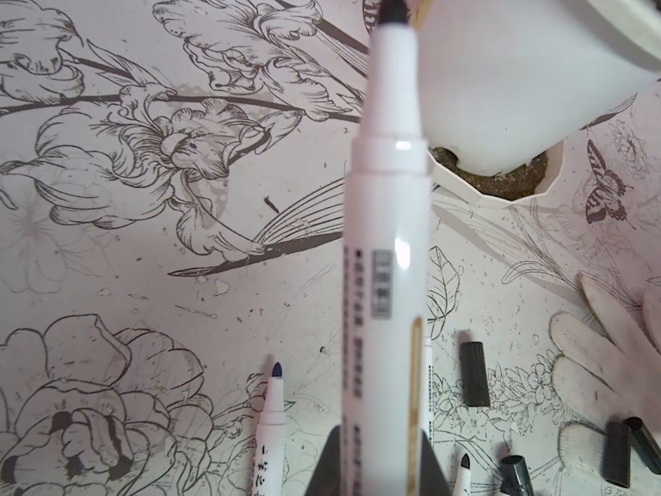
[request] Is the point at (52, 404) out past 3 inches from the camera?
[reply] yes
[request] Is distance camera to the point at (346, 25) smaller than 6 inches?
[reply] no
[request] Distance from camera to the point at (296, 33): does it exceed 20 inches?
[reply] no
